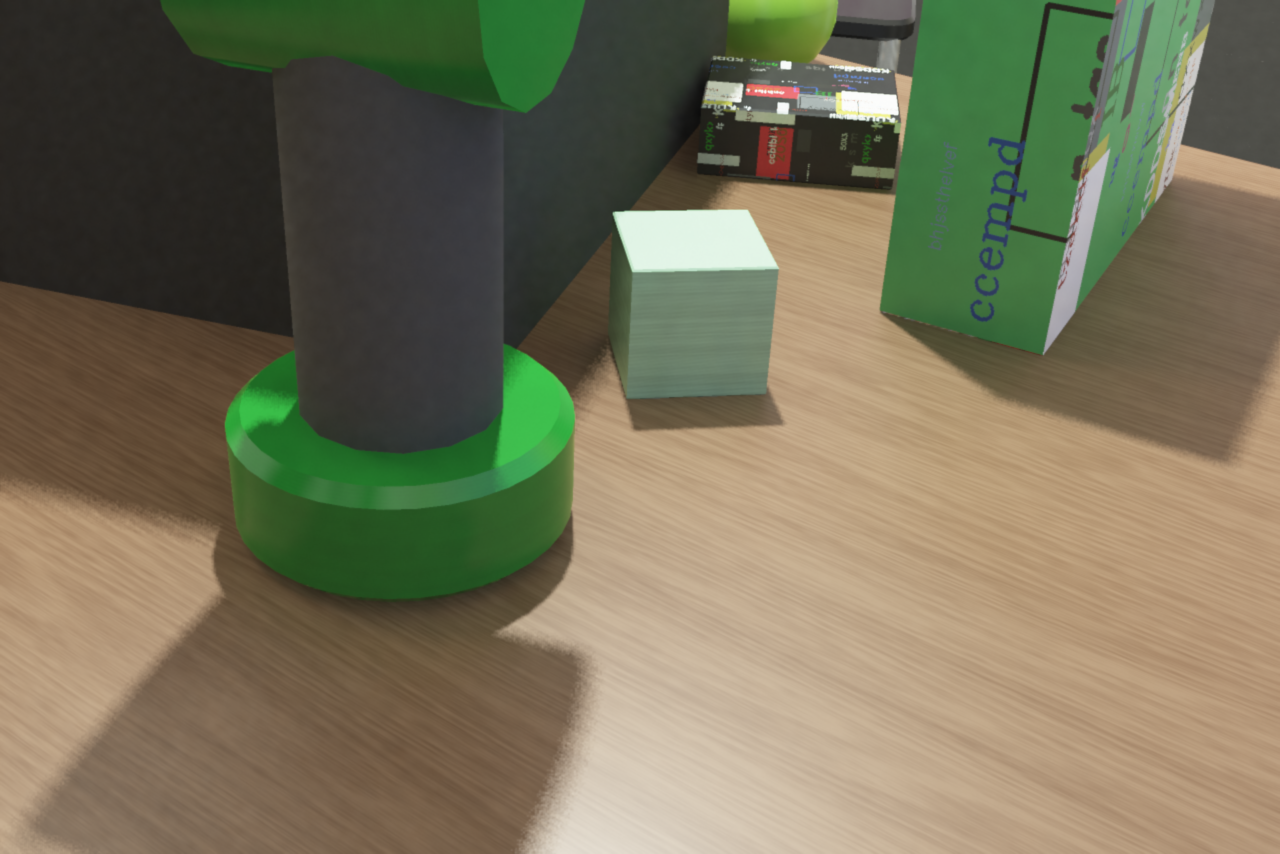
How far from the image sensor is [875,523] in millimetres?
425

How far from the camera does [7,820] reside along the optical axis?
0.316 m

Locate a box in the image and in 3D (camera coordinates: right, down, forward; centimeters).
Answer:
[799, 123], at (6.6, -12.6, 63.0)

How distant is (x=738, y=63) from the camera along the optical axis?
68.2cm

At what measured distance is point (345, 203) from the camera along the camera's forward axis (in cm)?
34.6

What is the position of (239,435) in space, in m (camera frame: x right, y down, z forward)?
(-0.102, 0.002, 0.386)

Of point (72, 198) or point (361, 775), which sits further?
point (72, 198)

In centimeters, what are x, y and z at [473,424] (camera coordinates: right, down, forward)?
(-4.3, -0.1, 38.7)

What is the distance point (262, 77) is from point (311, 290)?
12.6cm

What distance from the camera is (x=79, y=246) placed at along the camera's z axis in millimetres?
511

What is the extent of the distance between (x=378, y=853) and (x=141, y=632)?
3.80 inches

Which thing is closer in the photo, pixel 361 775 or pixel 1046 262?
pixel 361 775

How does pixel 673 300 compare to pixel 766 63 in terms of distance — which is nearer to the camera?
pixel 673 300

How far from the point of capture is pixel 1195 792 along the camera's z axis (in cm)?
33.9

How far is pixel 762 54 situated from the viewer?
2.396ft

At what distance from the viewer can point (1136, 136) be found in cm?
55.3

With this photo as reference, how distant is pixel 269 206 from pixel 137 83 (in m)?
0.055

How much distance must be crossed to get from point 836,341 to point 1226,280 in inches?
6.66
